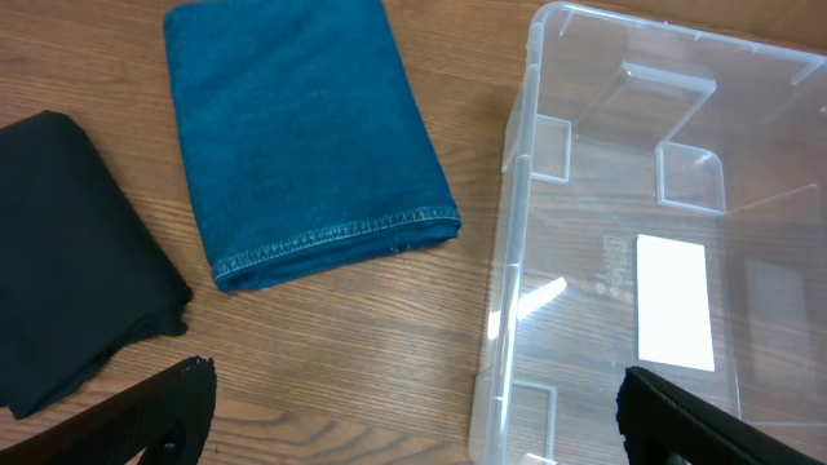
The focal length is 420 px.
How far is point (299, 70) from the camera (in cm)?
38.8
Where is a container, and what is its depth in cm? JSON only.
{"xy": [659, 275], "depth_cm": 41.1}
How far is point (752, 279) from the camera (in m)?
0.397
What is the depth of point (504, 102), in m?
0.470
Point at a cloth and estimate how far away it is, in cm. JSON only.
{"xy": [319, 193], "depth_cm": 34.9}
